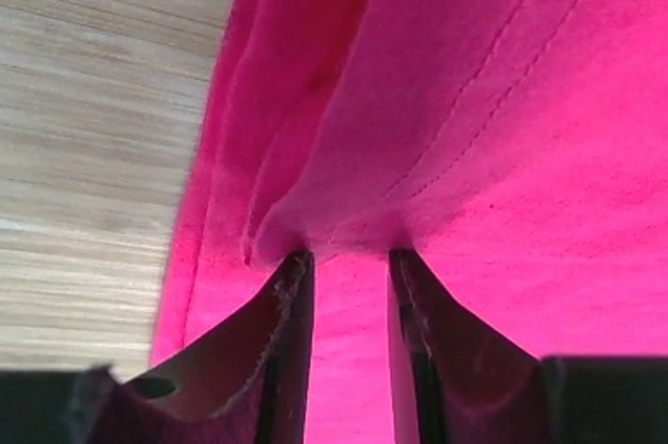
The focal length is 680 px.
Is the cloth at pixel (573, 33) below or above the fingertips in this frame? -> In the frame, the cloth at pixel (573, 33) is above the fingertips.
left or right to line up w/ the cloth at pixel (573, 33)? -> Right, no doubt.
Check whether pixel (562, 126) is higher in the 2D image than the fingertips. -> Yes.
